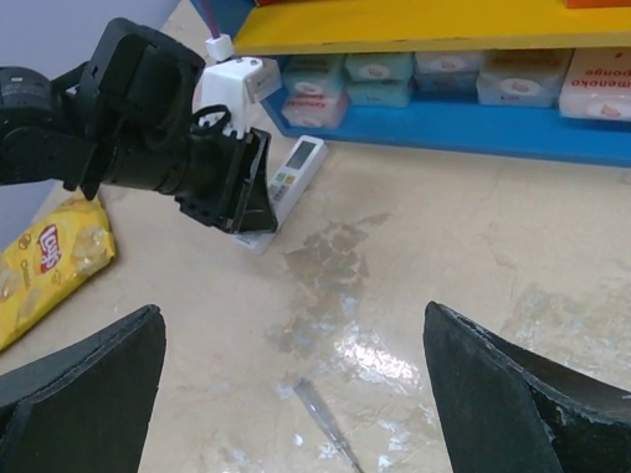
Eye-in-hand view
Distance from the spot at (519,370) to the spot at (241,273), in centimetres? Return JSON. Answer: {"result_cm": 45.1}
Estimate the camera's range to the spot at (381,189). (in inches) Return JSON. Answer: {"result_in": 20.1}
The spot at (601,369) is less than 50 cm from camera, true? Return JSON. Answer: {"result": true}
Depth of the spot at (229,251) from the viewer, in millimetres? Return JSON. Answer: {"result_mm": 553}
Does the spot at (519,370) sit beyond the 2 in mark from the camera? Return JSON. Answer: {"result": true}
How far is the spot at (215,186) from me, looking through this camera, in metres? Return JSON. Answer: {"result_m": 0.436}
